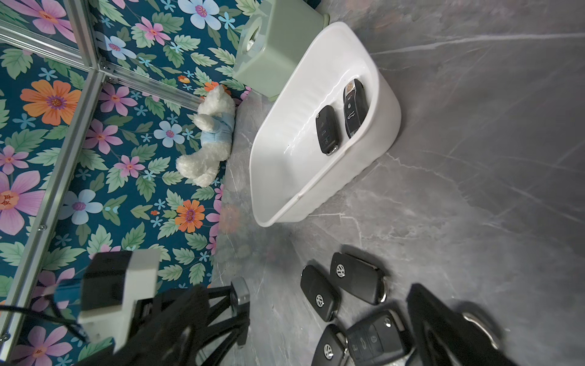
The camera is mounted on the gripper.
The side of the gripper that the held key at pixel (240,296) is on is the left.
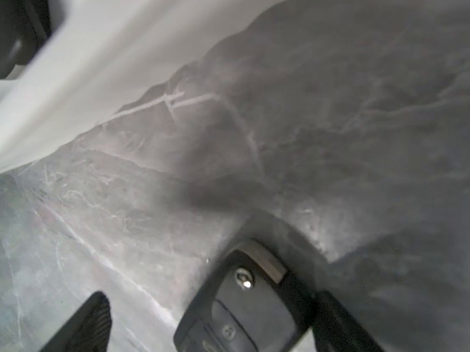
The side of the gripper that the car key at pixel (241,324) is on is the right.
